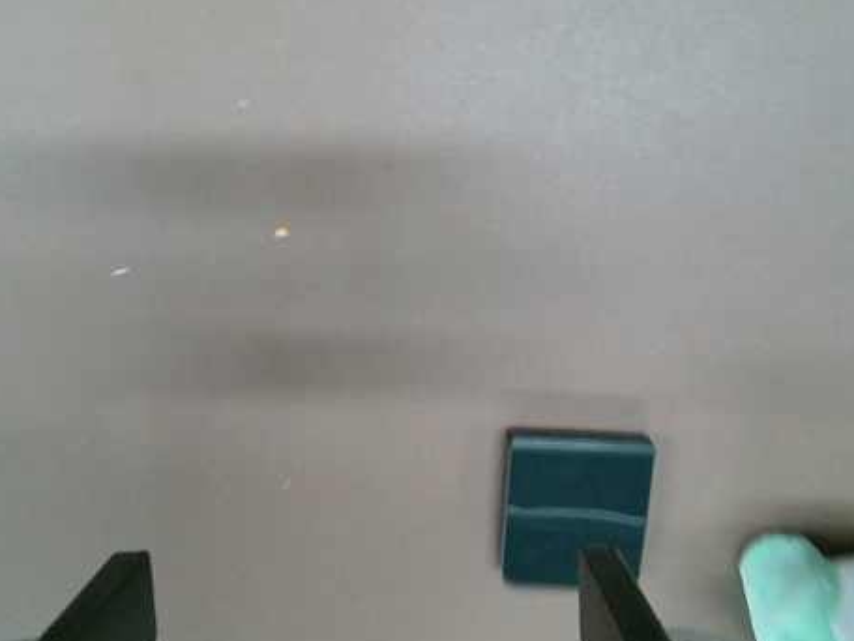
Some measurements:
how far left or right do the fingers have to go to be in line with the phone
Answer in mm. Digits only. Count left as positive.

-94

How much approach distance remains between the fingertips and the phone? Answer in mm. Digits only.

191

